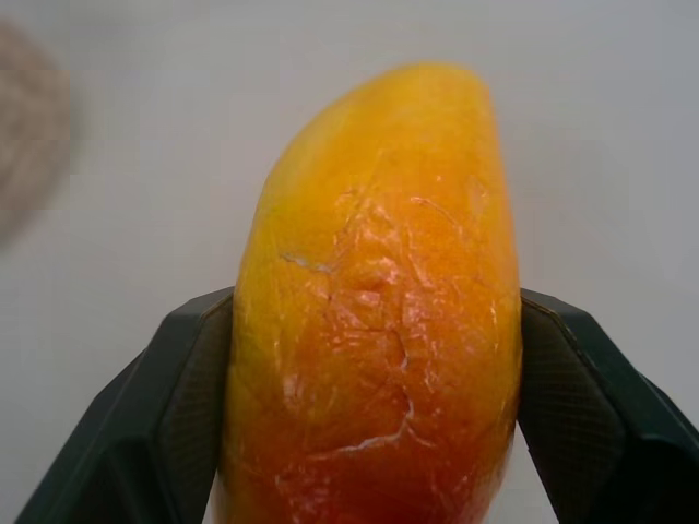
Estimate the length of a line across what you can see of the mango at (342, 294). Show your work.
True size ≈ 5.0 cm
Edge pixels: (235, 294), (519, 294)
Size in the image = 519 - 235 = 284 px
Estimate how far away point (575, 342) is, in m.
0.07
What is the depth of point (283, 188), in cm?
7.6
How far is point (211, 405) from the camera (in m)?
0.07
